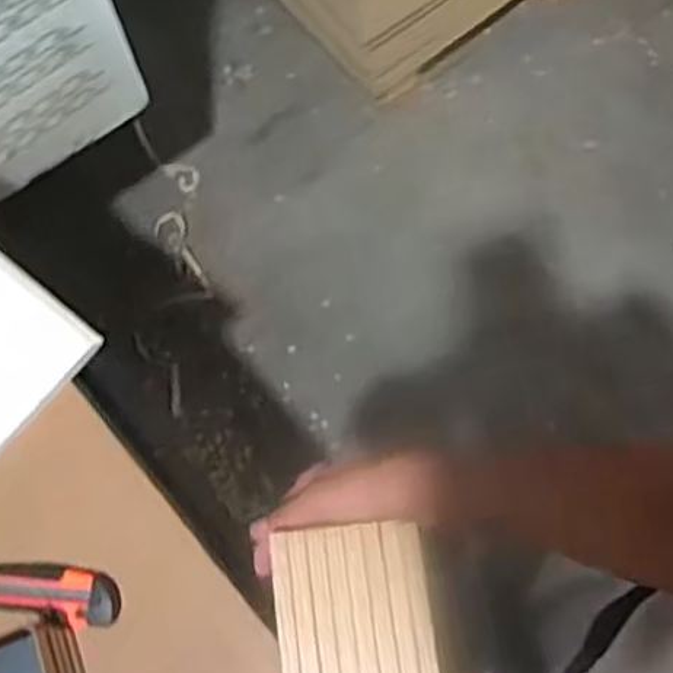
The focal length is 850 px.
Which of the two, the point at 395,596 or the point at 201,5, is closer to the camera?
the point at 395,596

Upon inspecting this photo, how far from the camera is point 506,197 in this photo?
172.1cm

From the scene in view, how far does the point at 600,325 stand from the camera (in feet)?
5.30

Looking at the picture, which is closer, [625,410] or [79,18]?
[79,18]

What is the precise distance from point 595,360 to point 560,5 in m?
0.79

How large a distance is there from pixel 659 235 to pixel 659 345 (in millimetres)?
250

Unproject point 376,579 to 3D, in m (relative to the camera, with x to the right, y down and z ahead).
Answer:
(0.027, 0.162, 0.563)

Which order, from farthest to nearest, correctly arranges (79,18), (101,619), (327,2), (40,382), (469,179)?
(469,179) → (327,2) → (79,18) → (40,382) → (101,619)

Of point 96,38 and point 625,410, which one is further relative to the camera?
point 625,410

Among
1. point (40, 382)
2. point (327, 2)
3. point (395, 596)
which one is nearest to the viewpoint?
point (395, 596)

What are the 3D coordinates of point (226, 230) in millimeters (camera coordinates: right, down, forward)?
(-224, -215, 1727)

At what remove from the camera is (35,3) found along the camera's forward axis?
36.95 inches

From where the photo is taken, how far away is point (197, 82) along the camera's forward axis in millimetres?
1834

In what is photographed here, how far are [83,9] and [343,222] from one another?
0.80 metres

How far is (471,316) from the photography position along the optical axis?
5.153 ft

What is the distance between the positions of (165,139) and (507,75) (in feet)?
2.41

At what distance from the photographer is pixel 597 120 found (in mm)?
1797

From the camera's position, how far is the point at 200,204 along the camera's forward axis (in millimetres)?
1745

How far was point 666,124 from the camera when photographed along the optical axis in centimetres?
179.7

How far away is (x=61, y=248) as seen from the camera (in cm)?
162.9

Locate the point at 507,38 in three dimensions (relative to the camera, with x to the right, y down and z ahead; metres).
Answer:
(0.358, -0.624, 1.782)

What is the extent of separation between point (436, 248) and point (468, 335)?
0.18m

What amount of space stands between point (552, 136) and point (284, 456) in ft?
2.85
